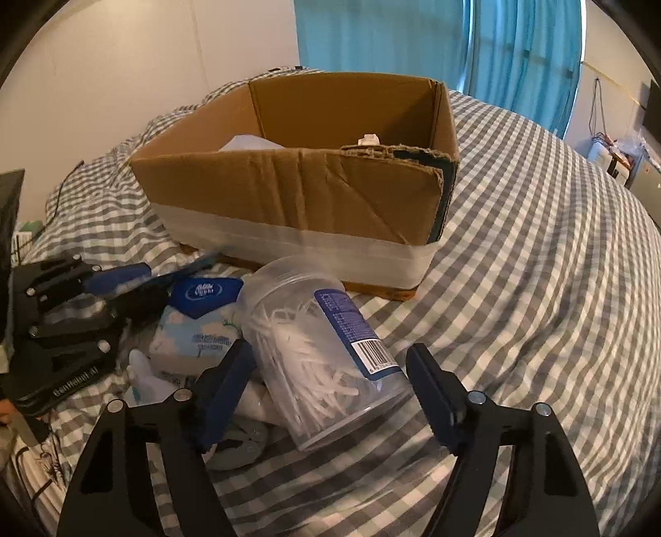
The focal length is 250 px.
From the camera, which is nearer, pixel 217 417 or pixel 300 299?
pixel 217 417

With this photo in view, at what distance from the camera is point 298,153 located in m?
0.09

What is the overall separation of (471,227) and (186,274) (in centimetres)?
23.6

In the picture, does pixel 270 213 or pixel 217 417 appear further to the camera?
pixel 270 213

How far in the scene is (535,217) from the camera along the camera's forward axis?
0.644 feet

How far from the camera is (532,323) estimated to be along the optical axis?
131 millimetres

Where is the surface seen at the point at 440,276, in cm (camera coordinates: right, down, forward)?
(8.0, 0.0, 17.4)

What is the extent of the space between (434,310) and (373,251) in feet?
0.22

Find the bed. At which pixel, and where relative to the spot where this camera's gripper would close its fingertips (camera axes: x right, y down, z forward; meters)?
(537,289), offset (0.149, -0.028, 0.012)

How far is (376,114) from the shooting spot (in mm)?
218

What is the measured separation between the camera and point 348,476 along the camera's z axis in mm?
104

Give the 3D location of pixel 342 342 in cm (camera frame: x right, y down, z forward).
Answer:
(0.5, 2.6, 10.2)

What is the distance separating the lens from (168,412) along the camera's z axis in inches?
2.35

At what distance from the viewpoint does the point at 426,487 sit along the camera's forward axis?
0.307 feet

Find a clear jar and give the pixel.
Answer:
[326, 359]

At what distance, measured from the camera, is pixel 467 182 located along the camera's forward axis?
233 millimetres

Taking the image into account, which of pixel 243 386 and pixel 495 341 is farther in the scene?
pixel 495 341

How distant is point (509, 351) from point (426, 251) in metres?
0.09

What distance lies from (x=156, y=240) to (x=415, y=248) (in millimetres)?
229
